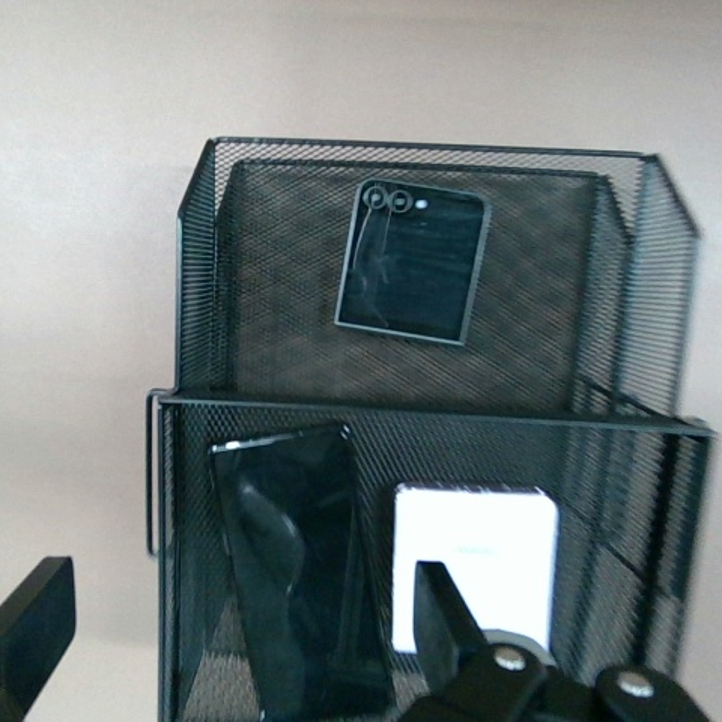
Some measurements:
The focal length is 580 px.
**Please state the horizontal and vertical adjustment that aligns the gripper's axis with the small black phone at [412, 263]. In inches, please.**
3.2 inches to the right / 3.8 inches up

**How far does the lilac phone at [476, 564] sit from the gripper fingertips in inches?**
6.2 inches

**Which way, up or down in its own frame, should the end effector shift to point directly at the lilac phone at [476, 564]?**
down

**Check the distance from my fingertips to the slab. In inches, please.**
5.4 inches

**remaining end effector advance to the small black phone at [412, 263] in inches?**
6.6 inches

